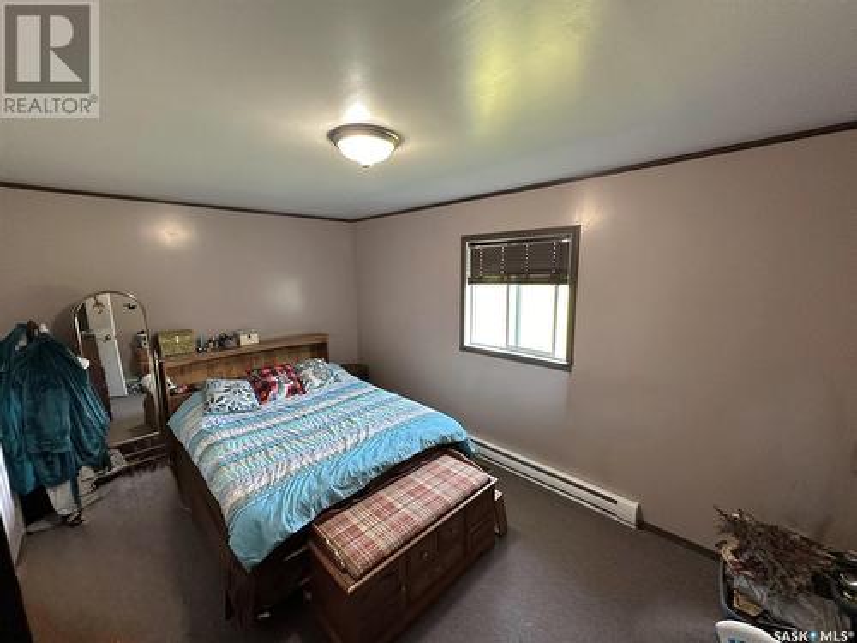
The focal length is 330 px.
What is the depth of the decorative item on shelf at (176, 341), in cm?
294.3
